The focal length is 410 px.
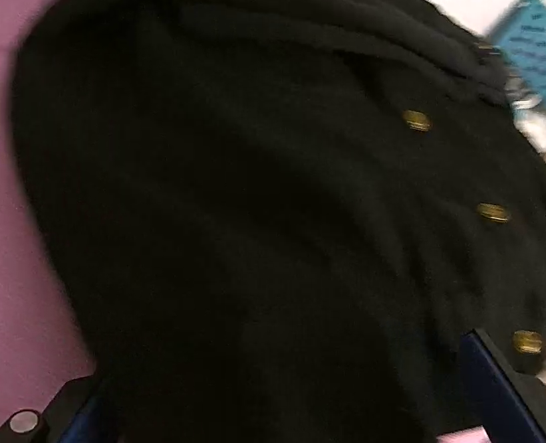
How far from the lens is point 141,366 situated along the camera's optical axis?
0.097 m

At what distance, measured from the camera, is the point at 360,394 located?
121 mm

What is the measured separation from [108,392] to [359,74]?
0.223 metres

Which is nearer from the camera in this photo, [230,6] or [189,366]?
[189,366]

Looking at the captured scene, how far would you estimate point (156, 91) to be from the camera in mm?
143

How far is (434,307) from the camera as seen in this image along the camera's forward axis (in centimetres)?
16.0

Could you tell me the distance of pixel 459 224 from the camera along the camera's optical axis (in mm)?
190

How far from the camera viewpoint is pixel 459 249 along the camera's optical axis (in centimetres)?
18.4

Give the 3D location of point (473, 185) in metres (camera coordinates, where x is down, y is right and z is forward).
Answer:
(-0.022, 0.120, 0.224)

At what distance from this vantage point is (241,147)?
14.8cm

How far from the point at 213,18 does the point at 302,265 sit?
12.5 centimetres

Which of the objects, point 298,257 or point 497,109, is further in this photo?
point 497,109

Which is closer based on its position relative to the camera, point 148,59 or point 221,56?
point 148,59

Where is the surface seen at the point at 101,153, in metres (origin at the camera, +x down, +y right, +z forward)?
(-0.022, -0.056, 0.123)

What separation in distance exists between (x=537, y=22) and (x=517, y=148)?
62.1 cm

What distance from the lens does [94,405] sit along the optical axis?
8.0 centimetres

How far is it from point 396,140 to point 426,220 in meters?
0.054

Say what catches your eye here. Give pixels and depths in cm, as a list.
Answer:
- large black coat (248, 180): 14.5 cm
